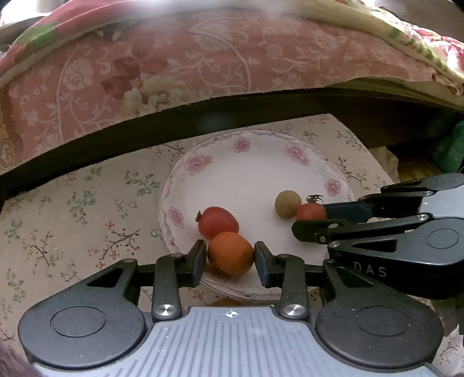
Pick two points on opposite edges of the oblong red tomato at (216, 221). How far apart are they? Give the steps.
True size ≈ 3.1 cm
Endpoints: (198, 226), (234, 217)
Size in pixels = √((234 - 198)² + (226 - 217)²) = 37 px
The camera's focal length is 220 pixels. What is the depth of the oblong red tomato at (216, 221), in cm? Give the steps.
Depth = focal length × true size / size in pixels = 220 × 3.1 / 37 = 18.4 cm
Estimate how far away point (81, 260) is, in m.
0.178
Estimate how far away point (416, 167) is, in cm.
69.0
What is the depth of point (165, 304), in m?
0.062
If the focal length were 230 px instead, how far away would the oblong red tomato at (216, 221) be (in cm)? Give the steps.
Depth = focal length × true size / size in pixels = 230 × 3.1 / 37 = 19.3 cm
